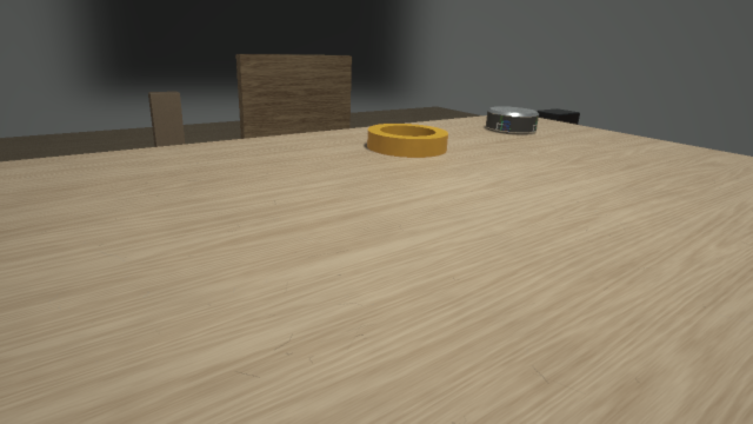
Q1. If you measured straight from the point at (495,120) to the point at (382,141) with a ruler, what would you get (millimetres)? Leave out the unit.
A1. 266

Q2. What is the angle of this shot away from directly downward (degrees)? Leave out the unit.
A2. 69

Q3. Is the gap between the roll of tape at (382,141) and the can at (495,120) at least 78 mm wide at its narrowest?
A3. Yep

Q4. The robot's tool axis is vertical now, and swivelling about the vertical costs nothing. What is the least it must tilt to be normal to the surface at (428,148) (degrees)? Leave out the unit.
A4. 90

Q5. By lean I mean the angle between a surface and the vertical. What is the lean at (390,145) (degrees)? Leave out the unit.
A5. 0

